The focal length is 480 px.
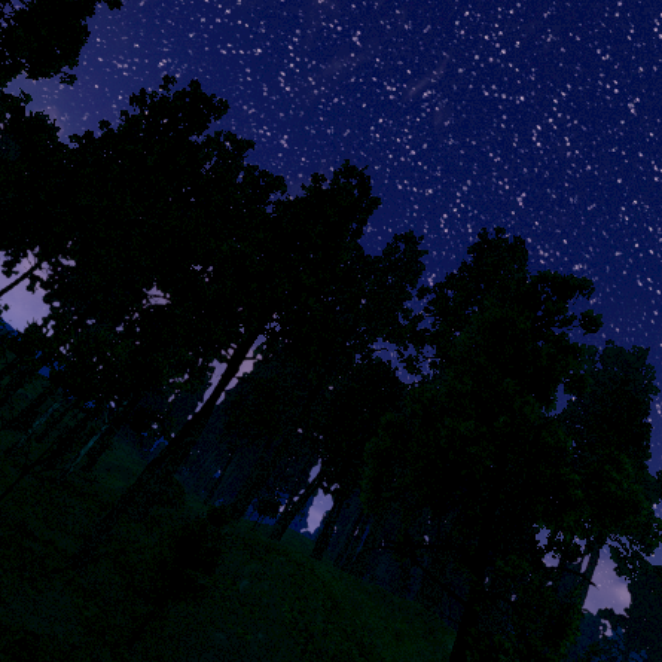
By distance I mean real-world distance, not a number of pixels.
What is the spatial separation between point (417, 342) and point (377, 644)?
2728 centimetres

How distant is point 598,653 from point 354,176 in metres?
63.1

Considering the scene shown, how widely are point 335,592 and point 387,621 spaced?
5.39m

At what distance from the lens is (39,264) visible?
191 ft

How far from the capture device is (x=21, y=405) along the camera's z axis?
65.7 meters

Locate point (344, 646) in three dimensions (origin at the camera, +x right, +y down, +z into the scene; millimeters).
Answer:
(827, 18894, 30324)

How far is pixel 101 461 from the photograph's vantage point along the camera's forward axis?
225 feet

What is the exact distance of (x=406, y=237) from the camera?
6375 cm

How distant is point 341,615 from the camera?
33.2 m

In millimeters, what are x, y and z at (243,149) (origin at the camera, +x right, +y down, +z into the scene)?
(-9531, -20006, 50518)

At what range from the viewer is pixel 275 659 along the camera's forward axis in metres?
26.2

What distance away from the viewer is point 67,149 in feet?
105

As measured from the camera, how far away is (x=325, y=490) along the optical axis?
56157 mm

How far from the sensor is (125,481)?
6150cm

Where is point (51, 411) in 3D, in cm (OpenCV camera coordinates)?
(-2116, 590, 3640)
